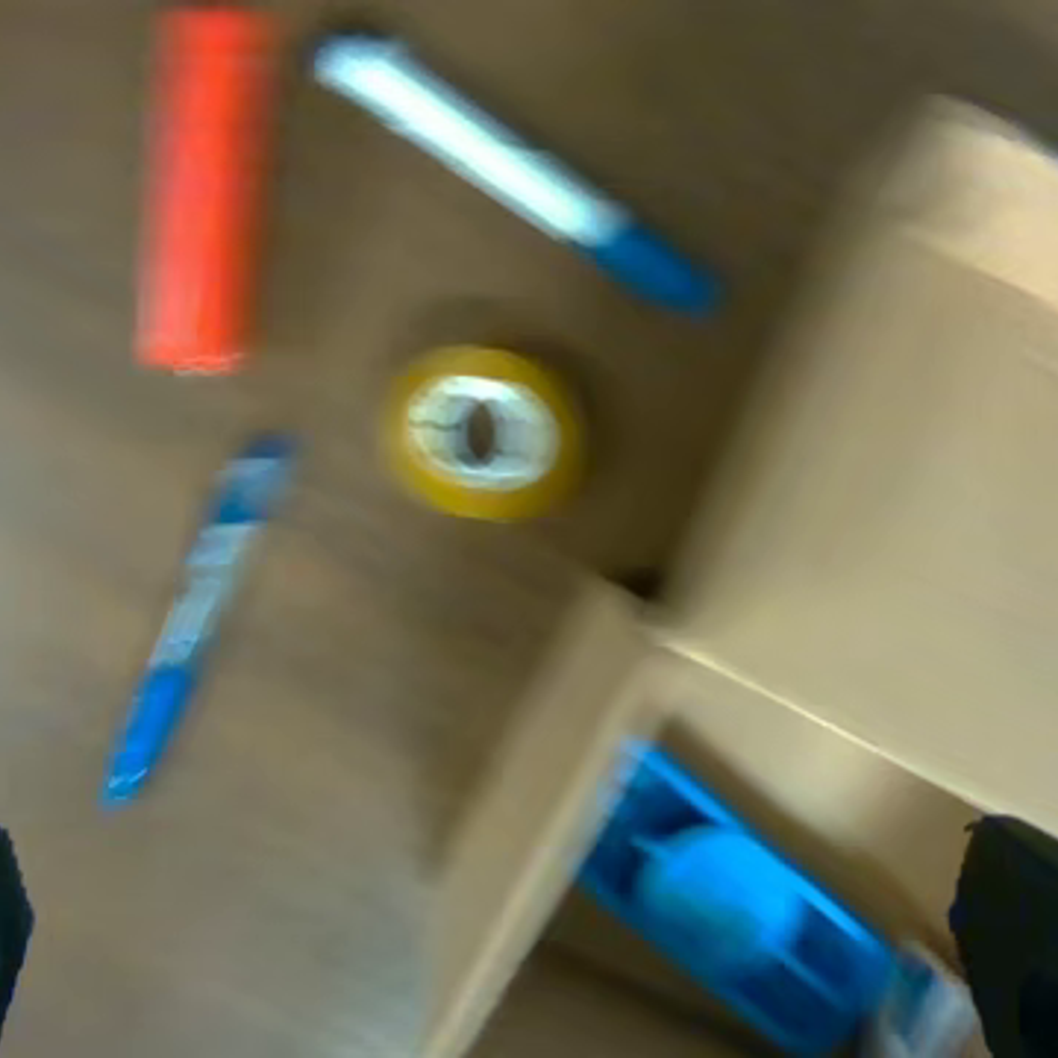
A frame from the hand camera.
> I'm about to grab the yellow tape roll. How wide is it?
The yellow tape roll has a width of 0.064 m.
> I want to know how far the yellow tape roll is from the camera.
Relative to the camera, the yellow tape roll sits at a depth of 0.314 m.
